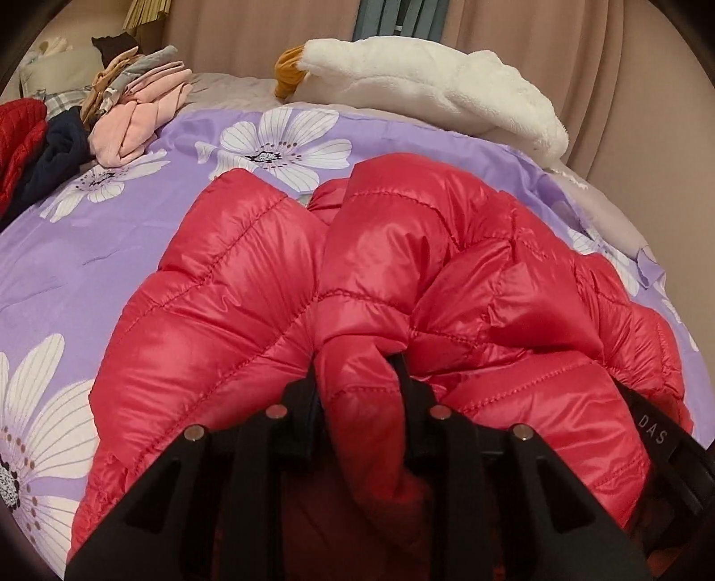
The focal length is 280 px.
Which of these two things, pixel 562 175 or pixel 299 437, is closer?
pixel 299 437

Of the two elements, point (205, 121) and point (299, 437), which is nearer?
point (299, 437)

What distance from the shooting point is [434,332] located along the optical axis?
3.88 inches

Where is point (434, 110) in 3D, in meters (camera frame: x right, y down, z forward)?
(0.121, -0.291, 0.357)

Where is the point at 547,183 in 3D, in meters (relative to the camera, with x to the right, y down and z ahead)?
(0.286, -0.164, 0.320)

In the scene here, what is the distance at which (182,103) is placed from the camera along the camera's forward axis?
37.5 cm

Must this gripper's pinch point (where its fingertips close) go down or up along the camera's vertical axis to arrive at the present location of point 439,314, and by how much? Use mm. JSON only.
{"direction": "up", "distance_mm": 27}

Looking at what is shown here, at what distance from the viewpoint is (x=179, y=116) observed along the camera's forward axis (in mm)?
356

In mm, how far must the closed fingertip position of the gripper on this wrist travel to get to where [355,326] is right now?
44

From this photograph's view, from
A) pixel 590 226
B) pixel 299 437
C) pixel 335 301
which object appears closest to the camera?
pixel 299 437

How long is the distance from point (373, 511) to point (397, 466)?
17 mm

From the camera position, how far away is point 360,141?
342mm

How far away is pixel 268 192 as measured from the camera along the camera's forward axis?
0.129 m

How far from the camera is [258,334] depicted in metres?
0.111

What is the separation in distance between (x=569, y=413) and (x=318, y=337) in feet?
0.327

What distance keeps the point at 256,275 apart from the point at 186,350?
0.044 m

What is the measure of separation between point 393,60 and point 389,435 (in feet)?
1.641

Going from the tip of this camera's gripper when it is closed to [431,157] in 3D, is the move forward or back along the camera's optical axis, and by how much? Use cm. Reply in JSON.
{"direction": "forward", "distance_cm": 20.6}

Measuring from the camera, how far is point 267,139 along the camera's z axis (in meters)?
0.351

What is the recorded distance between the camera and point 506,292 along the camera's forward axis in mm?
93

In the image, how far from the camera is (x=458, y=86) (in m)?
0.320

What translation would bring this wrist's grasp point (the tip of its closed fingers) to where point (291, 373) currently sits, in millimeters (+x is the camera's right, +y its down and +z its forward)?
(-28, -1, -22)

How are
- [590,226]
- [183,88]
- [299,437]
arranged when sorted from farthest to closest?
[183,88] > [590,226] > [299,437]

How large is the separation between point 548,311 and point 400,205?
0.074 metres

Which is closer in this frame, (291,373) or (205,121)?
(291,373)

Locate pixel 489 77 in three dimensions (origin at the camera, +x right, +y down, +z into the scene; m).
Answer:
(0.223, -0.367, 0.319)

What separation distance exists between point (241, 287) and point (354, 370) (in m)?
0.061
